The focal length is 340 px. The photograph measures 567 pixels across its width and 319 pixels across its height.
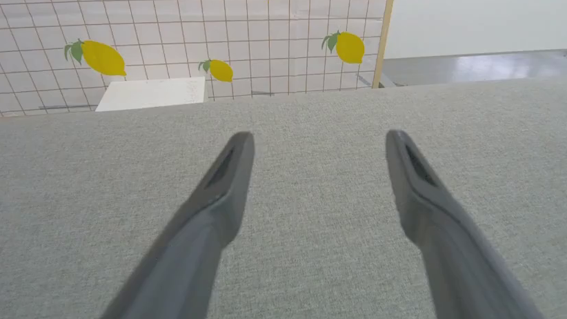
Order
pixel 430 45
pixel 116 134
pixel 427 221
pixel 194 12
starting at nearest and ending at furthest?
pixel 427 221 → pixel 116 134 → pixel 194 12 → pixel 430 45

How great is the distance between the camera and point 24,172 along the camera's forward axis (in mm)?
277

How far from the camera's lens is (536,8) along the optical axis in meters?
1.06

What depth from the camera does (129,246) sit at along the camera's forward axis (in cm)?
22.1

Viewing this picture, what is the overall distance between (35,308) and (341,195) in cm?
18.9

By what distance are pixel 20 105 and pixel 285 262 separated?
91.8cm

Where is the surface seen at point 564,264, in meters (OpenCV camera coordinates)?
(0.172, 0.065, 0.201)

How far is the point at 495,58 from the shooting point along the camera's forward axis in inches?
49.17

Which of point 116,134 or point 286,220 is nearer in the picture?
point 286,220

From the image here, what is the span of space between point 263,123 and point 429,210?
24.2 centimetres

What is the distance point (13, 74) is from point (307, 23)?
2.273 feet

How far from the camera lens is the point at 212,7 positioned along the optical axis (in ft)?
2.45

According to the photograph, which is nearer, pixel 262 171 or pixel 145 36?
pixel 262 171

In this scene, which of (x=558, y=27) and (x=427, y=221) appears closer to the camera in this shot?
(x=427, y=221)

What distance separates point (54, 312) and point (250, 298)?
102mm

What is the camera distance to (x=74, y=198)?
25.3cm

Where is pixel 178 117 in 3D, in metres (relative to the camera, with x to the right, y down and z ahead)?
(-0.103, -0.042, 0.339)

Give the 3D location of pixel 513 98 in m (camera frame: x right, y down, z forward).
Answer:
(0.258, -0.067, 0.357)

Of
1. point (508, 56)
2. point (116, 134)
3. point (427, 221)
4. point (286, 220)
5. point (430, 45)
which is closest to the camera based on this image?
point (427, 221)

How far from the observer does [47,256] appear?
21.7 centimetres

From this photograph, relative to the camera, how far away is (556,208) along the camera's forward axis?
9.20 inches

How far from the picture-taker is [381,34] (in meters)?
0.85

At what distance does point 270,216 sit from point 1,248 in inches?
6.56
